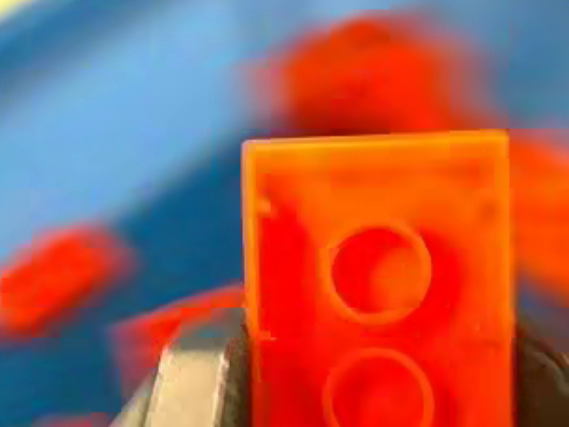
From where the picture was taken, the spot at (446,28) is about 7.3 inches away.
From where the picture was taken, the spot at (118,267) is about 6.8 inches away.
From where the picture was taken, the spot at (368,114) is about 7.1 inches away.
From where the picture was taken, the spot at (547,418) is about 3.0 inches away.
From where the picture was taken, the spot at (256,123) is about 7.3 inches away.
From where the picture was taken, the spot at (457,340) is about 3.4 inches away.
